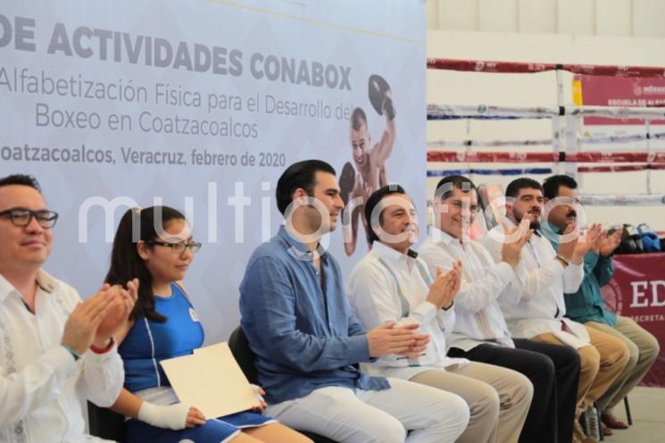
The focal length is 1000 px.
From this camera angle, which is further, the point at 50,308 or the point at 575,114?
the point at 575,114

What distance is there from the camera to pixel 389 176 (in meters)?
4.85

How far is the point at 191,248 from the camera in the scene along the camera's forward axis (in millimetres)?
3135

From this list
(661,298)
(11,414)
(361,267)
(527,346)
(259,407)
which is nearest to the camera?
(11,414)

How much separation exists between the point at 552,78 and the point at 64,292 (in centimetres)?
989

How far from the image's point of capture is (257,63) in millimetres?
4117

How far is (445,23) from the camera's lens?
11.9 meters

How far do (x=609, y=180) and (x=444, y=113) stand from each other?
6452 mm

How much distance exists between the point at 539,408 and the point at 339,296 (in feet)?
4.14

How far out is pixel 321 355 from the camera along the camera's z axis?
3.30 meters

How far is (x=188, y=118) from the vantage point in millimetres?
3824

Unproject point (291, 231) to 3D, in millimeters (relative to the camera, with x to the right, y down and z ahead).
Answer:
(-142, 36, 3451)

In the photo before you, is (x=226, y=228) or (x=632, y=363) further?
(x=632, y=363)

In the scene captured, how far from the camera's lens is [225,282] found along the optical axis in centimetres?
402

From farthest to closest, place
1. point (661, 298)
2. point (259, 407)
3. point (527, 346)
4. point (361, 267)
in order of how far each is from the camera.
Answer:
point (661, 298) > point (527, 346) > point (361, 267) > point (259, 407)

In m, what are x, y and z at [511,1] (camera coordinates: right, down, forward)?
(2.18, -2.69, 12.19)

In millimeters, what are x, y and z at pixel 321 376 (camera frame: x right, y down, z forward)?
(-36, 526, 3389)

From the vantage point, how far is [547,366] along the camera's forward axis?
425 cm

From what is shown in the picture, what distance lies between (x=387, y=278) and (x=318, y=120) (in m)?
0.93

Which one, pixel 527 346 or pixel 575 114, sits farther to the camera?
pixel 575 114

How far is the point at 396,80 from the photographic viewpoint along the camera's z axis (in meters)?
4.88

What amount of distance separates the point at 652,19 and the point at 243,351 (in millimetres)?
10673

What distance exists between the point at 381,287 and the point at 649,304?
3.15 metres
